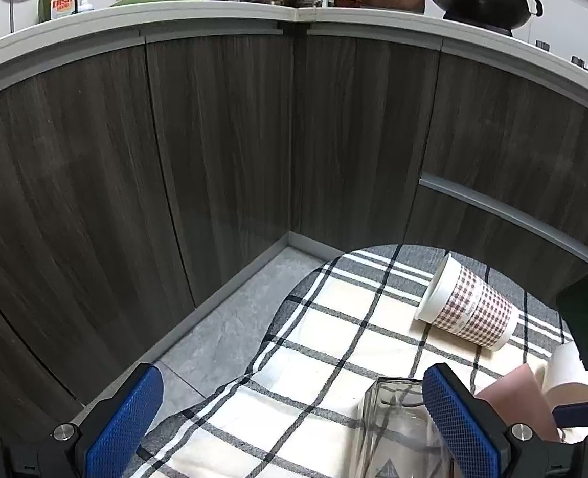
From the lens, pixel column 294, row 83 is about 0.806 metres away.
The image puts pixel column 472, row 438 at a depth of 0.064 metres.
The distance between the lens and pixel column 403, row 301 is 0.321 metres.
Of pixel column 442, row 238 and pixel column 116, row 415, the more remote from the camera is pixel column 442, row 238.
The distance between the camera and pixel column 239, row 278 comes out to 0.943 metres.
